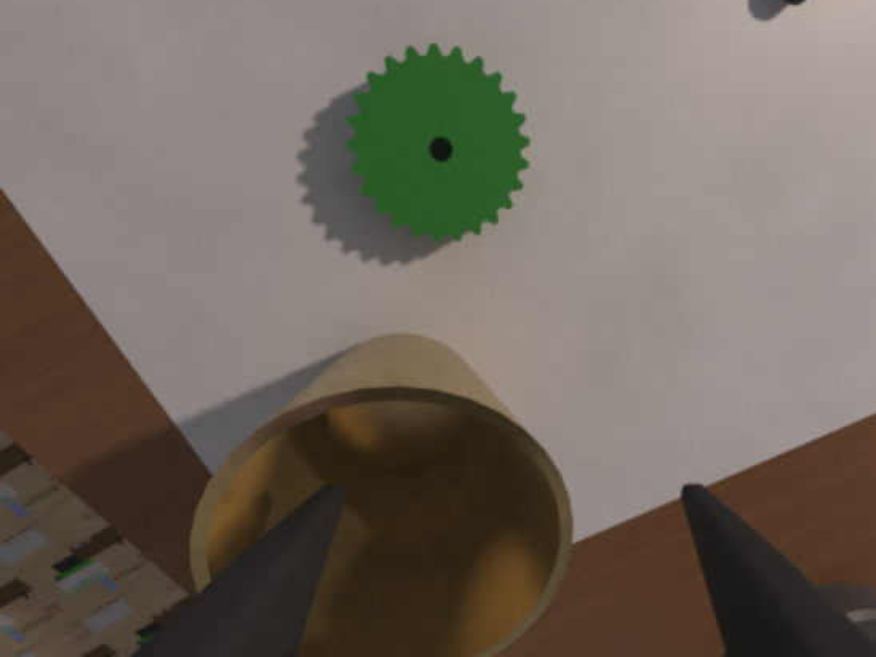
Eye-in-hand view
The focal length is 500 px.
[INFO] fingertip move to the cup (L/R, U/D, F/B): 0.034m to the left / 0.049m down / 0.036m forward
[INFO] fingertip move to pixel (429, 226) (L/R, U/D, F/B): 0.025m to the left / 0.041m up / 0.062m forward
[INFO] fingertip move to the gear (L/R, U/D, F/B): 0.024m to the left / 0.069m up / 0.067m forward
